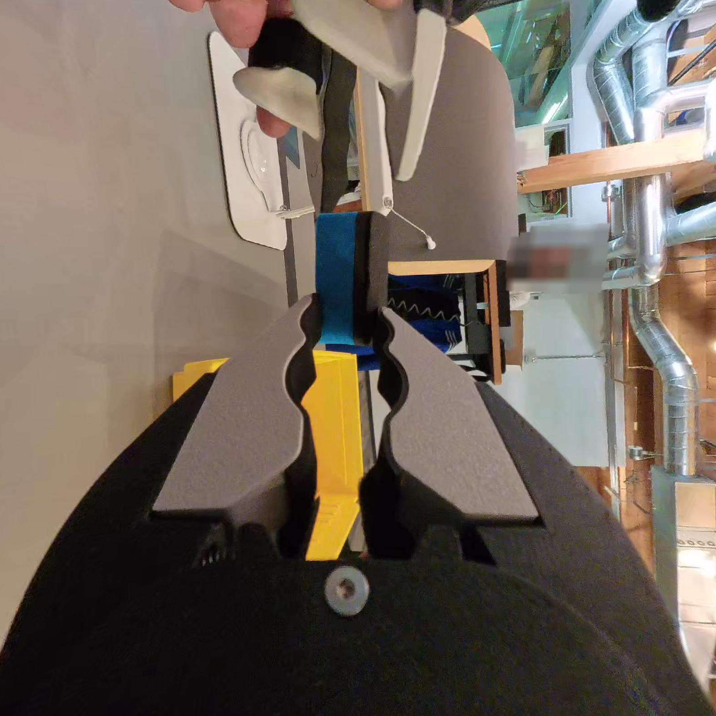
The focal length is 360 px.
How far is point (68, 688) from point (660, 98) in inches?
148.97

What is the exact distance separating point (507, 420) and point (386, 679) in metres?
0.055

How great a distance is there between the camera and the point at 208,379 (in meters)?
0.093

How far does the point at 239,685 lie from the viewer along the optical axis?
0.043 meters

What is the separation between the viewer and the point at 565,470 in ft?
0.242

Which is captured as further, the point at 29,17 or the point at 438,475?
the point at 29,17

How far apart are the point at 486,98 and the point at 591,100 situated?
13.953 ft

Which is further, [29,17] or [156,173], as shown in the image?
[156,173]

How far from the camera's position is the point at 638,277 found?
2838 millimetres

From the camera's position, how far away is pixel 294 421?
0.266 feet

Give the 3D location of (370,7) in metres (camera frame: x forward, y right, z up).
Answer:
(0.122, 0.004, 0.124)

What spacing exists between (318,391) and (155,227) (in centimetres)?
32.1

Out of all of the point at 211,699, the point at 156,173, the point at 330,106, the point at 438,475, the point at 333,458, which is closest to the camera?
the point at 211,699

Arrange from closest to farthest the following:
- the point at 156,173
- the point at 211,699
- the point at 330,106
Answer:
the point at 211,699 → the point at 330,106 → the point at 156,173

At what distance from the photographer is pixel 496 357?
1.709m

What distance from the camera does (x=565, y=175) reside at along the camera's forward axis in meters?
2.525

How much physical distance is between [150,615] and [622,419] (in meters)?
5.049

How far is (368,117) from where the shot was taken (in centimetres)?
38.1

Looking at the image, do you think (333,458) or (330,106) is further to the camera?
(333,458)

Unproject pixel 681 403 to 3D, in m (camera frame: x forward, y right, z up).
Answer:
(2.887, 2.461, -0.328)

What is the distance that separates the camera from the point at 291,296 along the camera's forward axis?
58.5cm

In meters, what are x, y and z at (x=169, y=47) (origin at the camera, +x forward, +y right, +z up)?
(0.311, -0.171, 0.284)
